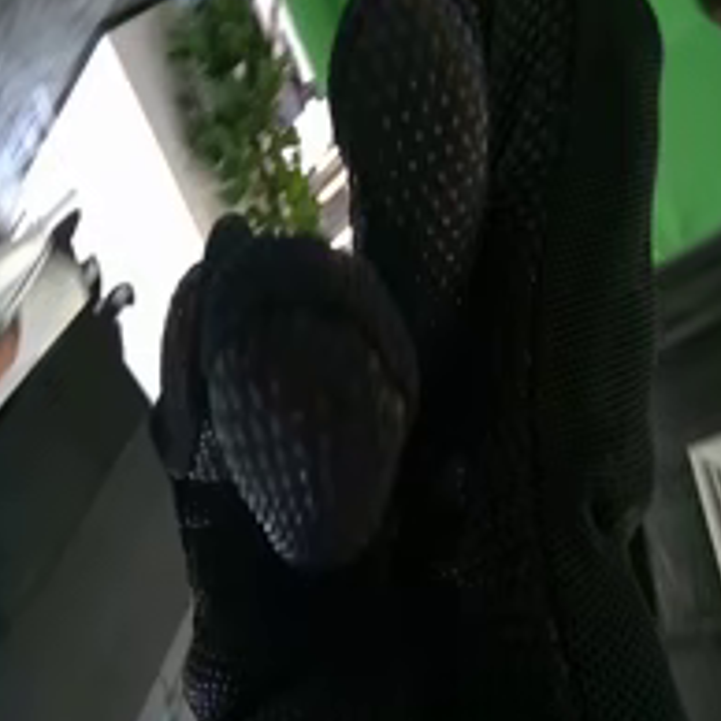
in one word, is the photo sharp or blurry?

blurry

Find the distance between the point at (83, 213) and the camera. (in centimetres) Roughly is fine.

307

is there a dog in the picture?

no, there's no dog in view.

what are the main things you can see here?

dark textured gripper or glove, leafy plant, green surface

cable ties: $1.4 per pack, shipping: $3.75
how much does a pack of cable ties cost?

$1.4 per pack

